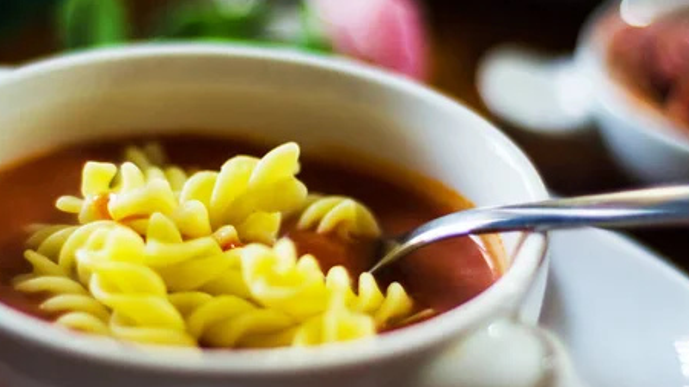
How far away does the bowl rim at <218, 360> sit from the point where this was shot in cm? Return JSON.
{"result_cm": 27.7}
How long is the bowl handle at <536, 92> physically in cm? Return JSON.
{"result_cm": 3.6}
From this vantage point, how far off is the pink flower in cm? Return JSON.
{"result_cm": 44.0}
